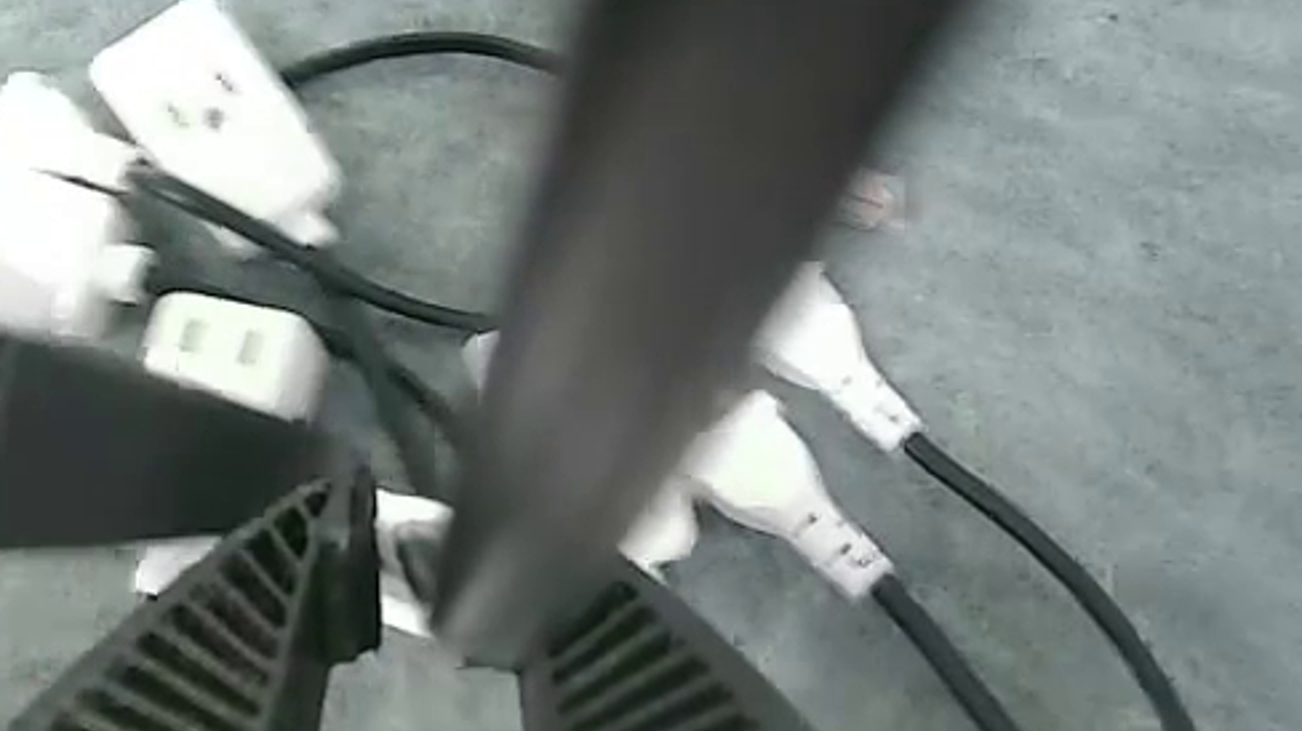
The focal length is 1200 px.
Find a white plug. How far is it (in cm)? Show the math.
Position in the image: (190, 89)
Edges: (141, 26), (311, 239)
Size in the image = sqrt((311 - 141)^2 + (239 - 26)^2) = 273 px
Actual size ≈ 5.5 cm
Depth = focal length * actual size / size in the image = 1200 * 5.5 / 273 = 24.2 cm
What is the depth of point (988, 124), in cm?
26.2
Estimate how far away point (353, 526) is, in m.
0.115
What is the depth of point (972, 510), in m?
0.233
